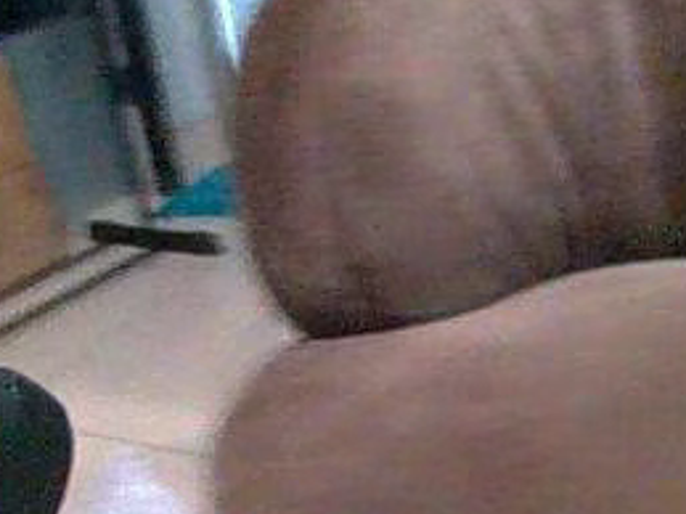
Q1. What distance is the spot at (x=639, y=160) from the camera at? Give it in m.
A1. 0.792

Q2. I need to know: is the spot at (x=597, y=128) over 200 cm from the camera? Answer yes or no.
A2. no

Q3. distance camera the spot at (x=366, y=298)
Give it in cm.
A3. 74.2

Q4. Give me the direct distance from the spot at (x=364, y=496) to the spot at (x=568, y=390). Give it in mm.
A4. 125

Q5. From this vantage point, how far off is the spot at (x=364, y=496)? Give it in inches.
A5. 21.5

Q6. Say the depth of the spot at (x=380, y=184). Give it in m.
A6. 0.728

